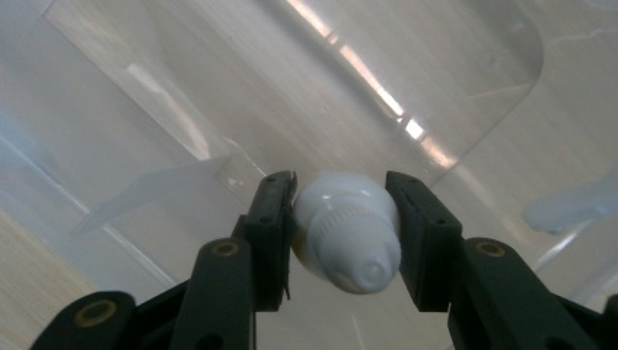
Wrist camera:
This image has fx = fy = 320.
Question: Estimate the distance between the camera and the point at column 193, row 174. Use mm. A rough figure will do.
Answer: About 179 mm.

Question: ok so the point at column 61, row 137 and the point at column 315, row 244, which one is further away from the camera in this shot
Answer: The point at column 61, row 137 is farther.

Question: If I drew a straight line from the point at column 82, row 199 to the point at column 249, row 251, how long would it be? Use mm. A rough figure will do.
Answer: approx 164 mm

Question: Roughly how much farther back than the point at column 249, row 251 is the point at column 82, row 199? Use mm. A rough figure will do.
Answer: It's 114 mm farther away.

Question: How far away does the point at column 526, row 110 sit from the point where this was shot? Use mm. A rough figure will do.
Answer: Around 169 mm.

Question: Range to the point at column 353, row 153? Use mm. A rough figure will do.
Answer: Around 175 mm.

